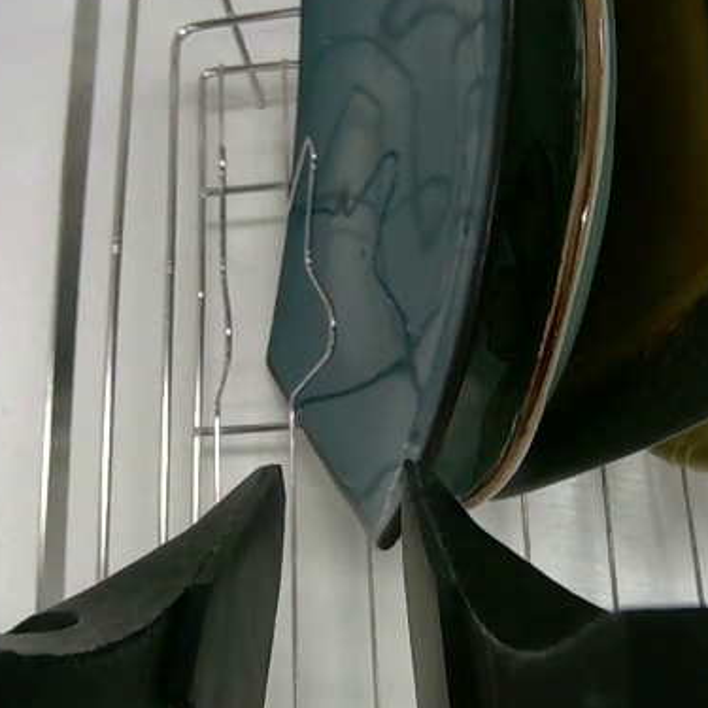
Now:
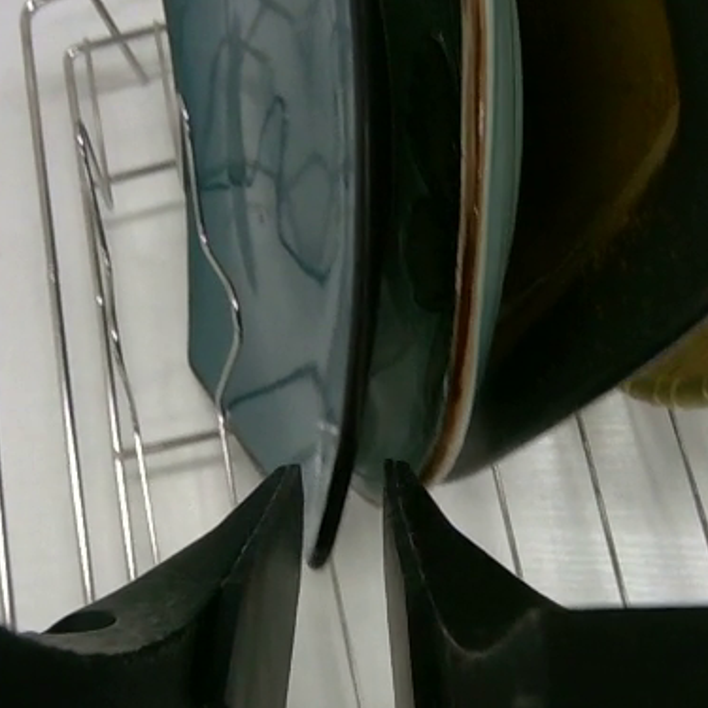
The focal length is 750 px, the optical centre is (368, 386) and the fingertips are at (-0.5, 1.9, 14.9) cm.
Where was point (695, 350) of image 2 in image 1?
out of view
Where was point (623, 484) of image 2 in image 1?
[632, 527]
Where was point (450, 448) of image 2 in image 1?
[505, 472]
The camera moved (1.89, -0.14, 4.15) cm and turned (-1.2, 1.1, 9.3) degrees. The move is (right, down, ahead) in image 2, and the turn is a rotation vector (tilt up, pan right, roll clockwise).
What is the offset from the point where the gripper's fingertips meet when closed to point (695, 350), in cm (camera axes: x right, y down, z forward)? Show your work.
Match in image 1: out of view, so can't triangulate
Depth ≈ 18.1 cm
Right of the camera = (x - centre x) * depth / focal length = (695 - 368) * 18.1 / 750 = 7.9 cm
Down from the camera = (y - centre y) * depth / focal length = (350 - 386) * 18.1 / 750 = -0.9 cm
From the fingertips = (right, down, depth) - fingertips = (7.9, -0.9, 18.1) - (-0.5, 1.9, 14.9) = (8.4, -2.8, 3.2) cm
Between the fingers? no
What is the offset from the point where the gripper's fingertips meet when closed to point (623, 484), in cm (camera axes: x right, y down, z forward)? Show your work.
Match in image 1: (632, 527)
Lens distortion: small
With the camera's turn undone = (632, 527) rotated by (1.2, -1.1, -9.3) degrees = (633, 467)
Parallax in y = 467 - 484 = -17 px
Pixels from centre = 467 - 386 = 81 px
Depth = (focal length * move down - pixels from centre * move ahead) / parallax = (750 * (-0.14) - 81 * 4.15) / (-17) = (-105 - 336.15) / (-17) = -441.15 / (-17) = 25.9 cm
Right of the camera = (x - centre x) * depth / focal length = (623 - 368) * 25.9 / 750 = 8.8 cm
Down from the camera = (y - centre y) * depth / focal length = (484 - 386) * 25.9 / 750 = 3.4 cm
From the fingertips = (right, down, depth) - fingertips = (8.8, 3.4, 25.9) - (-0.5, 1.9, 14.9) = (9.3, 1.5, 11.0) cm
Between the fingers? no
